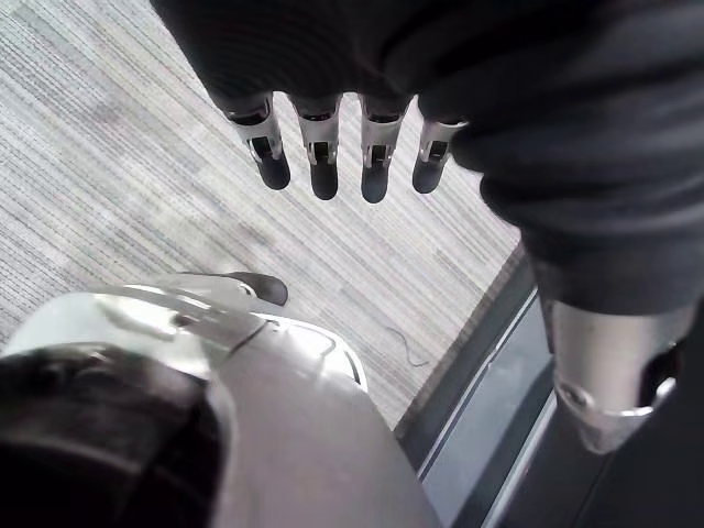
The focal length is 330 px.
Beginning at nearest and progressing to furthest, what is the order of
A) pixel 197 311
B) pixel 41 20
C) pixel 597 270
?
pixel 597 270
pixel 197 311
pixel 41 20

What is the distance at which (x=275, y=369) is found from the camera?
132 millimetres

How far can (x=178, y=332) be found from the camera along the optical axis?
0.135 metres

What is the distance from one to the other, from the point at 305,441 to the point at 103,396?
0.057m

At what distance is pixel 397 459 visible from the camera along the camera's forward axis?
0.406 feet

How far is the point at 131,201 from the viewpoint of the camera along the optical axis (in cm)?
49.7

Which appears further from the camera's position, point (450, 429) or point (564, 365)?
point (450, 429)

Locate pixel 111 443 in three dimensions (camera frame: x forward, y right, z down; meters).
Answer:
(0.079, -0.059, 0.040)

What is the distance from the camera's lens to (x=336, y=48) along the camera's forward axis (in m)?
0.070

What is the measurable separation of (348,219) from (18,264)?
1.569 ft

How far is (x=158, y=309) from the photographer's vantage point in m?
0.153

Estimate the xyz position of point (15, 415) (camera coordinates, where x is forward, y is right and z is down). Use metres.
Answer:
(0.078, -0.082, 0.034)

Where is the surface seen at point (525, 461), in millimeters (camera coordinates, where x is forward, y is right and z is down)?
(546, 264, 305)

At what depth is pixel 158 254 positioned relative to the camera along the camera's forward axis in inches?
20.05

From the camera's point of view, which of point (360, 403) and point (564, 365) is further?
point (360, 403)

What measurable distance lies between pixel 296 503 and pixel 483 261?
2.121 feet

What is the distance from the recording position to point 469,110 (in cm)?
6.0

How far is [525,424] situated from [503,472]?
0.084 m

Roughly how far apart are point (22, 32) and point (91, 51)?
91mm

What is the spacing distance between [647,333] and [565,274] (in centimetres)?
2.0

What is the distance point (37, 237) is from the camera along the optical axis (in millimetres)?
466

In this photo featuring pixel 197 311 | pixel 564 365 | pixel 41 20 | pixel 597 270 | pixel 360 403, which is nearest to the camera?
pixel 597 270

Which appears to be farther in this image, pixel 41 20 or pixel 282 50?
pixel 41 20
